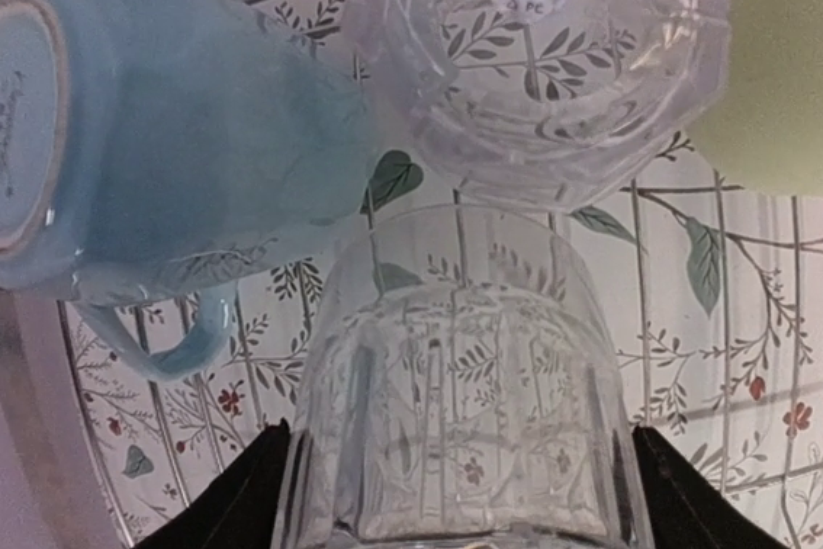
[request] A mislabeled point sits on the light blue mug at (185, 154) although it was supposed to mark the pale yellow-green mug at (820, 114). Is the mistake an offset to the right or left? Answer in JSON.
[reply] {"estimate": "left"}
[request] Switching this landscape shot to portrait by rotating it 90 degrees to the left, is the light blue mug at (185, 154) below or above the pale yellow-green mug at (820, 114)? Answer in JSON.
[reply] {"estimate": "below"}
